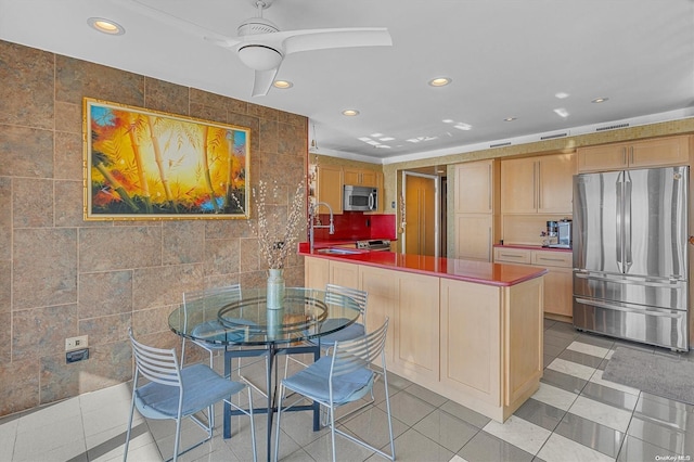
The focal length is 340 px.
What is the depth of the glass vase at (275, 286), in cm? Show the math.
Endpoints: (276, 268), (275, 310)
Actual span ≈ 27.2 cm
Span in pixels = √((276 - 275)² + (310 - 268)²) = 42 px
Distance = focal length · actual span / span in pixels = 340 · 27.2 / 42 = 220.2 cm
